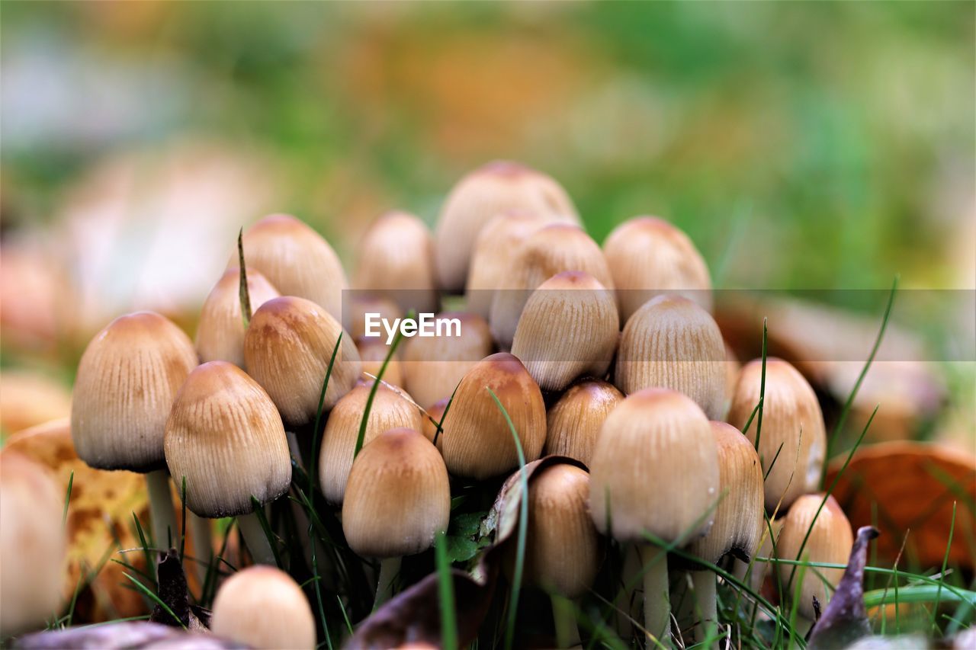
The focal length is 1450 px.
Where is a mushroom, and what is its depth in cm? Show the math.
Location: (654, 484)
Edge pixels: (654, 636), (656, 389)
Apparent size = sqrt((656 - 654)^2 + (636 - 389)^2) = 247 px
Real size ≈ 4.1 cm
Depth = focal length * real size / apparent size = 1450 * 4.1 / 247 = 24.1 cm
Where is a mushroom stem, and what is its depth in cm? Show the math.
Location: (656, 593)
Edge pixels: (652, 545), (662, 644)
Apparent size = sqrt((662 - 652)^2 + (644 - 545)^2) = 100 px
Real size ≈ 1.8 cm
Depth = focal length * real size / apparent size = 1450 * 1.8 / 100 = 26.1 cm
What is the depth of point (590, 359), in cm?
27.7
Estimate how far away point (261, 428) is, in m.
0.26
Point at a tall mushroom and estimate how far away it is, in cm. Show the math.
Location: (132, 403)
Edge pixels: (130, 315), (157, 544)
Apparent size = sqrt((157 - 130)^2 + (544 - 315)^2) = 231 px
Real size ≈ 4.3 cm
Depth = focal length * real size / apparent size = 1450 * 4.3 / 231 = 27.0 cm
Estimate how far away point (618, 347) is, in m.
0.28
